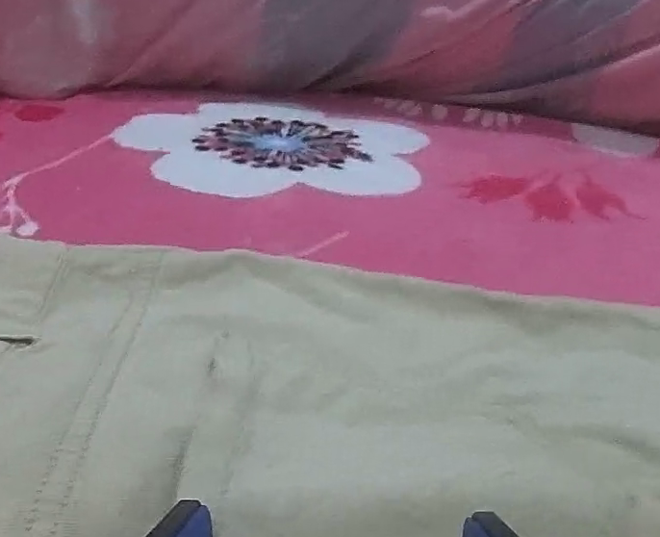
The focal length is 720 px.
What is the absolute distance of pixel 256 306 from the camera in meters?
0.255

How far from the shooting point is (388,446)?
0.654 ft

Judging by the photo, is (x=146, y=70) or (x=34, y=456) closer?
(x=34, y=456)

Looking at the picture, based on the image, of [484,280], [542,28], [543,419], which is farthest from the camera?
[542,28]

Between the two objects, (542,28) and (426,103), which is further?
(426,103)

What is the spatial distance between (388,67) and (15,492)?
562 mm

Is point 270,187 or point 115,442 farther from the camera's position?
point 270,187

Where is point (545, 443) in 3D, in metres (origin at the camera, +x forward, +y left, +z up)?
(0.216, -0.068, -0.054)

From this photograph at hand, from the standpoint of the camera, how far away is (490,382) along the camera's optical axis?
0.246m

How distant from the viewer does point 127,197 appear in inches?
16.33

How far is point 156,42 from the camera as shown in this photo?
610 millimetres

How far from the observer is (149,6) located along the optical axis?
58.5cm

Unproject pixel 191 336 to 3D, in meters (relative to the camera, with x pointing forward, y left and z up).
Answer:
(0.228, 0.044, -0.021)

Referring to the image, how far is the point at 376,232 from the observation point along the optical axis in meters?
0.406

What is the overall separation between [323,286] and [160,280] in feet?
0.201

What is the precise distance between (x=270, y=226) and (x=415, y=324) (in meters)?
0.149

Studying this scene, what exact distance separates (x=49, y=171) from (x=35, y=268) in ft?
0.717

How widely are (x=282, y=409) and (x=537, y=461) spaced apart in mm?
78

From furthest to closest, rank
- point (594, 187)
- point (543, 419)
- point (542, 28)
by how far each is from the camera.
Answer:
point (542, 28) > point (594, 187) > point (543, 419)

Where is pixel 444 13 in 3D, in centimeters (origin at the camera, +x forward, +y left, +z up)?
(59.2, -9.7, 22.1)

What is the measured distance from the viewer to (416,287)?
286 mm

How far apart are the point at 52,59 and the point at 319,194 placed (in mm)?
318

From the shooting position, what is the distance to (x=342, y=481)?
17.7 centimetres
